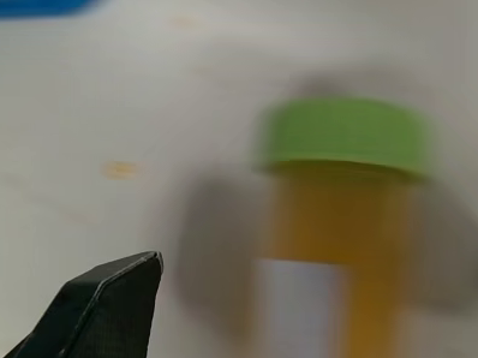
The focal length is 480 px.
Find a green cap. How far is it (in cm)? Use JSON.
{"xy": [365, 131], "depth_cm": 9.0}
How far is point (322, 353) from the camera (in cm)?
10.2
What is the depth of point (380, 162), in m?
0.090
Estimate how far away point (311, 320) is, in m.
0.104
